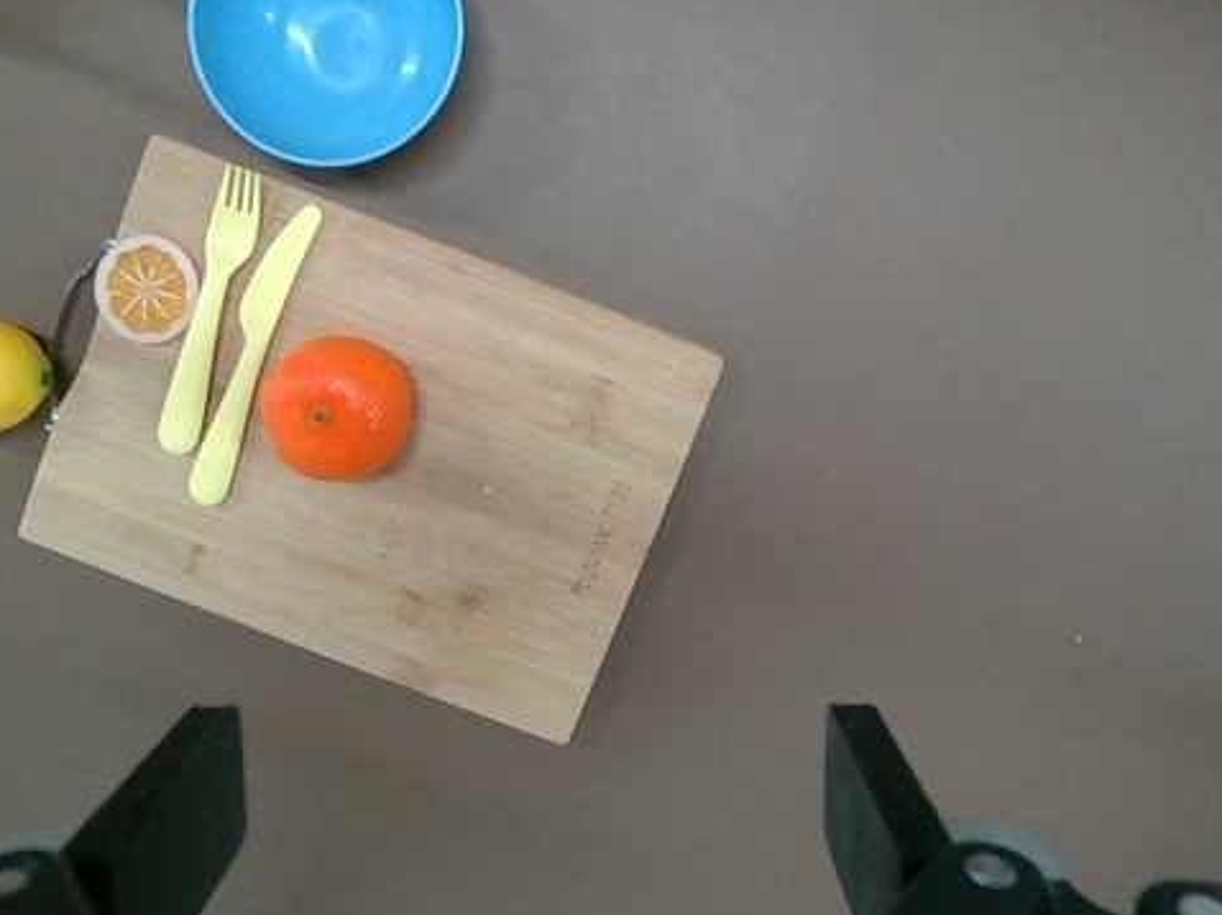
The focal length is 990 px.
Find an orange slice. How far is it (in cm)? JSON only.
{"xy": [144, 274], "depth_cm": 53.4}
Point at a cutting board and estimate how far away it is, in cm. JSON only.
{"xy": [469, 576], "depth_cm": 55.4}
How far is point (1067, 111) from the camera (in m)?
0.530
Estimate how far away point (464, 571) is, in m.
0.554
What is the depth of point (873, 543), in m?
0.557
